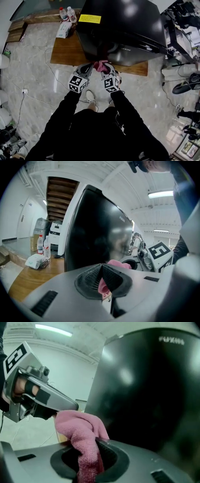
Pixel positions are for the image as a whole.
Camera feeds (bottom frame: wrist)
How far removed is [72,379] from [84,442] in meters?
3.310

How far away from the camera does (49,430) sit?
920 millimetres

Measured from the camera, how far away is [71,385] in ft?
9.436

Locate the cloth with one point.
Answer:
[83,427]

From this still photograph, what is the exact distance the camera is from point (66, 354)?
7.202 ft

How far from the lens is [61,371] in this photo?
2354 millimetres

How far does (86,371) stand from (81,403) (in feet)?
5.967

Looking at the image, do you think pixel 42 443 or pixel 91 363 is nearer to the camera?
pixel 42 443

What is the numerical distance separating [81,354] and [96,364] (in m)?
1.101

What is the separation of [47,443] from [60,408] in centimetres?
119.2

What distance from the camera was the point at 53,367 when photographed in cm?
202.8

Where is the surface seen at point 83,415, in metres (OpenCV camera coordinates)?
(-0.026, 0.020, 0.090)

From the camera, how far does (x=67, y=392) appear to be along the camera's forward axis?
2850 millimetres

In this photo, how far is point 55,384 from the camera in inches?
91.92

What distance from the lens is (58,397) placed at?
0.086 m

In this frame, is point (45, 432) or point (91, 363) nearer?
point (45, 432)

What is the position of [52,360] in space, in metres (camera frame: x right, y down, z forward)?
(-2.006, -1.976, 1.912)

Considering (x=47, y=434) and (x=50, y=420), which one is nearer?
(x=47, y=434)
